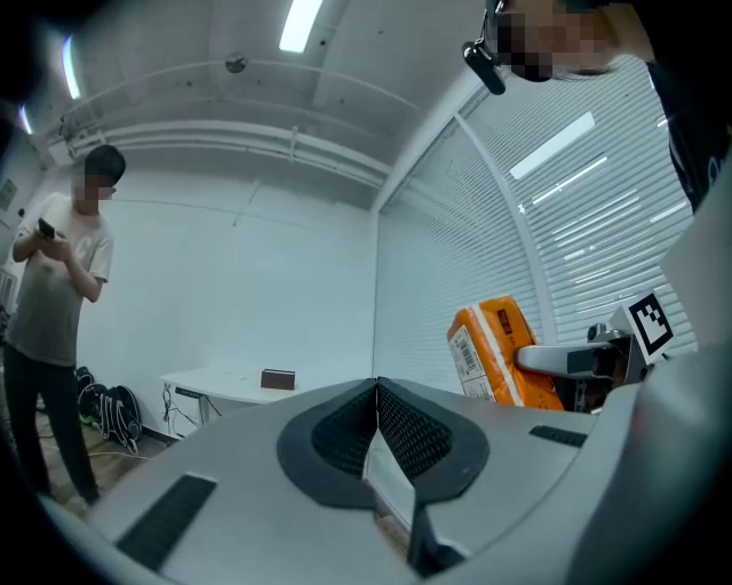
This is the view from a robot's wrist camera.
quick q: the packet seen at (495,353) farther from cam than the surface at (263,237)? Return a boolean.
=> false
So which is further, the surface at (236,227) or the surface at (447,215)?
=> The surface at (236,227) is further away.
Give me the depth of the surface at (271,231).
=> I'd estimate 130 centimeters.
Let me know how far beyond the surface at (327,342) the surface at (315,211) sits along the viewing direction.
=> Close to 23 centimeters.
